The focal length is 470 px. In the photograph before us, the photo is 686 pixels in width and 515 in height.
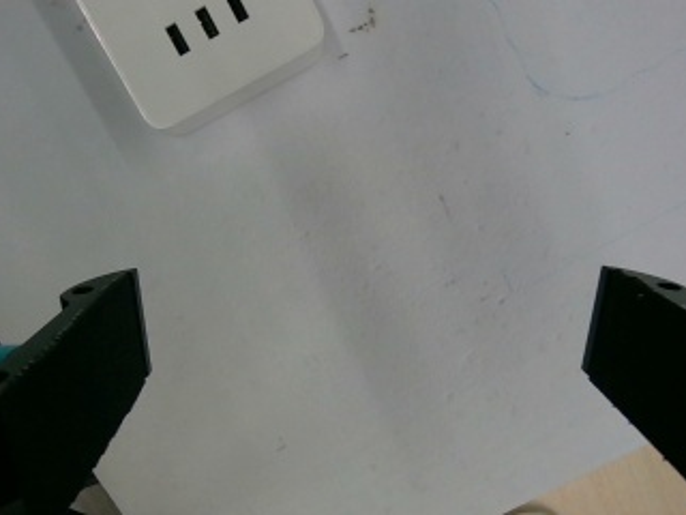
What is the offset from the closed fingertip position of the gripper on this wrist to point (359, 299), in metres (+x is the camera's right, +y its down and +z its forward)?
(0.006, 0.015, 0.132)

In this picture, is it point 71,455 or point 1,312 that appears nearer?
point 71,455

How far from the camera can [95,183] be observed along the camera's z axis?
221mm

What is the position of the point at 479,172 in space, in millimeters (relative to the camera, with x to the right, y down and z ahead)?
(68, -43, 239)

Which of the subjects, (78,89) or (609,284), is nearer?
(609,284)

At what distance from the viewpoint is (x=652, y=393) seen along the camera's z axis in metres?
0.083

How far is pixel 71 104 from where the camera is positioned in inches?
8.43

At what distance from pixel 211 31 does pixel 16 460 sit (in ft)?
0.583

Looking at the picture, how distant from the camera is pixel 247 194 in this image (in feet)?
0.753

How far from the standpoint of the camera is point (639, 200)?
25.0cm

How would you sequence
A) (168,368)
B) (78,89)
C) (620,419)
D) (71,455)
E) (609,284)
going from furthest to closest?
1. (620,419)
2. (168,368)
3. (78,89)
4. (609,284)
5. (71,455)

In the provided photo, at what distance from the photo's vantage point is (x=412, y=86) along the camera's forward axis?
8.99 inches

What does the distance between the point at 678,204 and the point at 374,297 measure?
0.166m

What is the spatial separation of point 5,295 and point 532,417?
289 mm

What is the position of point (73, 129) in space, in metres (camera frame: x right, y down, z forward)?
(-0.130, -0.062, 0.216)

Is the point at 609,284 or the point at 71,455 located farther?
the point at 609,284

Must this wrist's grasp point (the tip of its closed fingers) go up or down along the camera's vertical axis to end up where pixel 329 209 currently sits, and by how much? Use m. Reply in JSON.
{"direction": "up", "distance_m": 0.031}

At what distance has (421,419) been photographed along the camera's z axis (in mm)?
260

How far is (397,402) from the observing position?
25.7 centimetres

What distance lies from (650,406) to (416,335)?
168 millimetres

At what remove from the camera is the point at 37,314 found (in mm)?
229

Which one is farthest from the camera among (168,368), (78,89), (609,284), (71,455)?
(168,368)

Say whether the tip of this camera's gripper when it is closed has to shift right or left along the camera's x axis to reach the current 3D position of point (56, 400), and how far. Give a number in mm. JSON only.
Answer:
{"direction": "left", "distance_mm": 45}

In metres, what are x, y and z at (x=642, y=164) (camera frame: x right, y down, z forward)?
(0.152, -0.048, 0.246)

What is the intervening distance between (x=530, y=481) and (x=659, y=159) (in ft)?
0.619

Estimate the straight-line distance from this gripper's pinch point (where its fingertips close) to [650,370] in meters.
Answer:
0.060

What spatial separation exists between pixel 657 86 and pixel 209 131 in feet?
0.731
